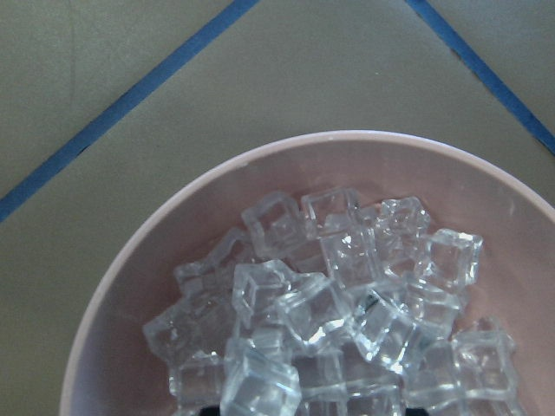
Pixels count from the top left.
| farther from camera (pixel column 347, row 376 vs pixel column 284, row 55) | Pixel column 284, row 55. |
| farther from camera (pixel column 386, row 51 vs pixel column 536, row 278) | Pixel column 386, row 51. |
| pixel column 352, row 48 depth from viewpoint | 246 mm. |
